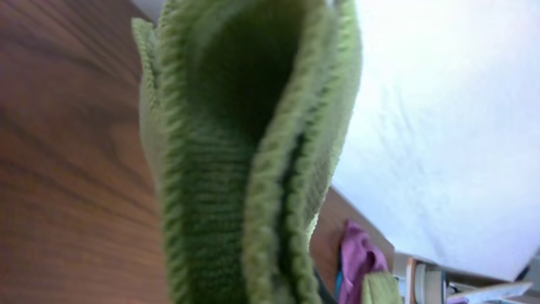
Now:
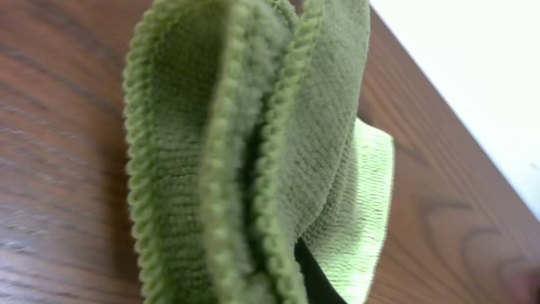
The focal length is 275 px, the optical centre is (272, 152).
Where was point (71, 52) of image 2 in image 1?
out of view
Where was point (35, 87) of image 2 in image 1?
out of view
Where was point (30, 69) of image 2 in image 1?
out of view
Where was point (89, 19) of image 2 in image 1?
out of view
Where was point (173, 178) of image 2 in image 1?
moved
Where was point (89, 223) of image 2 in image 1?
out of view
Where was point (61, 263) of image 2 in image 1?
out of view
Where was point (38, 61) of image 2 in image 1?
out of view
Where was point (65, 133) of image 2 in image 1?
out of view
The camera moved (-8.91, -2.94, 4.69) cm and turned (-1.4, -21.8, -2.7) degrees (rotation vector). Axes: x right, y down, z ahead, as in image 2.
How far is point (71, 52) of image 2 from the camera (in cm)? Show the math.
Same point in image 1: out of view, so can't triangulate
Estimated depth ≈ 10.2 cm
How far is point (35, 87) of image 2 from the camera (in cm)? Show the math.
Same point in image 1: out of view, so can't triangulate
Estimated depth ≈ 9.7 cm
